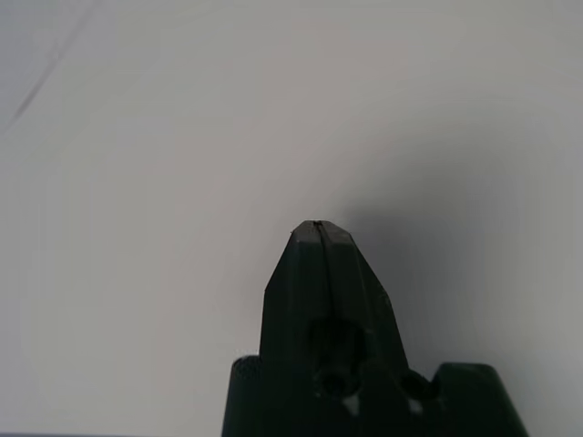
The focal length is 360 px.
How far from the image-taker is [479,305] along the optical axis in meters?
0.138

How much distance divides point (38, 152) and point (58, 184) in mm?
56

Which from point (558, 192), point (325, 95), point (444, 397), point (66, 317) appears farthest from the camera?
point (66, 317)

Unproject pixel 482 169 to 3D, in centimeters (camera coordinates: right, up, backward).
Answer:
(7.8, 2.1, -14.7)

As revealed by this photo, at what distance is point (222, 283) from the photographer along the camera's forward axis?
0.196 metres

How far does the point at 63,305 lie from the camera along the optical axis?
0.861 ft

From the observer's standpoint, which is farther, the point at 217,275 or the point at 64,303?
the point at 64,303

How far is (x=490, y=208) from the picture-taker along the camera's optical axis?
5.64 inches

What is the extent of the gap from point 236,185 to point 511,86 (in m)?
0.140

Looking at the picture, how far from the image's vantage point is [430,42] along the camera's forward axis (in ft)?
0.547

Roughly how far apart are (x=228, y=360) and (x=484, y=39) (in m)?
0.193

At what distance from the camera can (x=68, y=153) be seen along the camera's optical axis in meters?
0.301

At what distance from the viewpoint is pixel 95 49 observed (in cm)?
31.1

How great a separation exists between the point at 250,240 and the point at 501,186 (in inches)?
4.75

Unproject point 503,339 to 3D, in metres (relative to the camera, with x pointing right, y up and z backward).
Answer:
(0.079, -0.044, -0.133)

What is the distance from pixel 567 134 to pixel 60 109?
1.215 ft

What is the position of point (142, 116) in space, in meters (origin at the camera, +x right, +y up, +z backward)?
(-0.108, 0.076, -0.261)

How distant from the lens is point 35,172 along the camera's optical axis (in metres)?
0.322

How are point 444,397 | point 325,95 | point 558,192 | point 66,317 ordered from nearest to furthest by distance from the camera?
1. point 444,397
2. point 558,192
3. point 325,95
4. point 66,317

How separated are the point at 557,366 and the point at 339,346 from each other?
0.101 metres

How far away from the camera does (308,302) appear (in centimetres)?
8.0

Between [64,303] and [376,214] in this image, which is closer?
[376,214]

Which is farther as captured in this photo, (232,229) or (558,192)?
(232,229)
